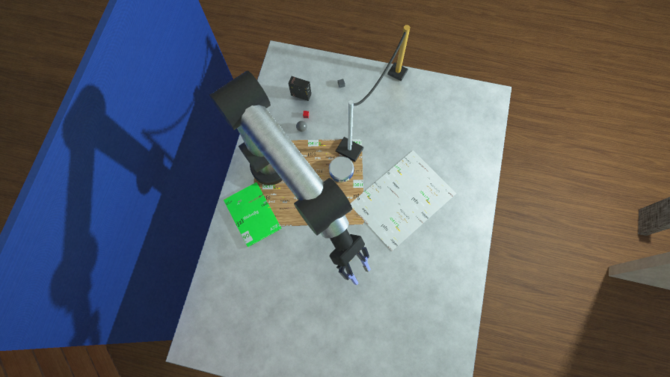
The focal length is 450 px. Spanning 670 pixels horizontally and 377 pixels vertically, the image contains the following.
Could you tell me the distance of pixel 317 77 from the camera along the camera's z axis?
5.424ft

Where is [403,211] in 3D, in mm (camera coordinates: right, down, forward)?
(229, 76, 1490)

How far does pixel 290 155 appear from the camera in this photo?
41.59 inches

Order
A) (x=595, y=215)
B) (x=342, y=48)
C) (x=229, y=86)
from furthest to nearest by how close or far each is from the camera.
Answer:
(x=342, y=48) > (x=595, y=215) > (x=229, y=86)

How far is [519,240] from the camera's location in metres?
2.355

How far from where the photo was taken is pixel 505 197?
7.965 feet

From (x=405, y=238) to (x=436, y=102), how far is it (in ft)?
1.685

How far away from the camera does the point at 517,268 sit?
2311 millimetres

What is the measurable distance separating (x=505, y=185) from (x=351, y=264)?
4.468ft

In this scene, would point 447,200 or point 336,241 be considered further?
point 447,200

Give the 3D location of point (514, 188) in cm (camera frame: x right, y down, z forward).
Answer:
(98.5, -0.2, 244.2)

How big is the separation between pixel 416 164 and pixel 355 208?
26.3cm

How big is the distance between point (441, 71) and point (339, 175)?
148.3 centimetres

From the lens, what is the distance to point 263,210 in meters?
1.489

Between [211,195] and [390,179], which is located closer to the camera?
[390,179]

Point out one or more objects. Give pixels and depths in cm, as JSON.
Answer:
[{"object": "can", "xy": [341, 169], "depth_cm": 150.2}, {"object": "box", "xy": [300, 88], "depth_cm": 155.5}, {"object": "book", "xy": [252, 214], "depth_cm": 148.6}]

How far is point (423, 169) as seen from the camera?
5.031 ft

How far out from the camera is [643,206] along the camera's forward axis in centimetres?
239.8
